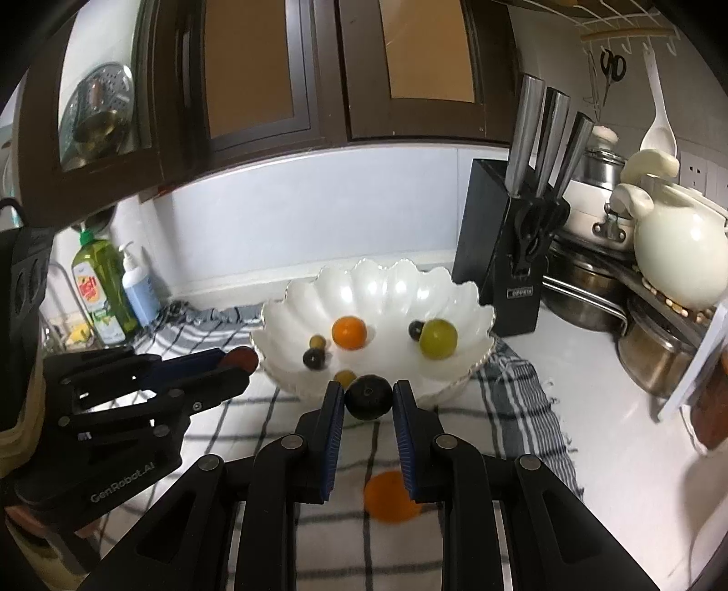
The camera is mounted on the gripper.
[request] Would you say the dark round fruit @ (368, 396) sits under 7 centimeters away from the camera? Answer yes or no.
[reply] no
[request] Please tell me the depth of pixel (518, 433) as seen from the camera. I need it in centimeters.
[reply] Pixel (518, 433) appears at a camera distance of 23.5 centimeters.
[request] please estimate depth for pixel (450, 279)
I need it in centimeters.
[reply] Measured from the camera, pixel (450, 279) is 38.8 centimeters away.
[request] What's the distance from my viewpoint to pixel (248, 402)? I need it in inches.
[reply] In this image, the depth of pixel (248, 402) is roughly 11.9 inches.
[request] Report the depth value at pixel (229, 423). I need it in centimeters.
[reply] From the lens, pixel (229, 423) is about 27.5 centimeters away.
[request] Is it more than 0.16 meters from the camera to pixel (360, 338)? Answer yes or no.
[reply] yes
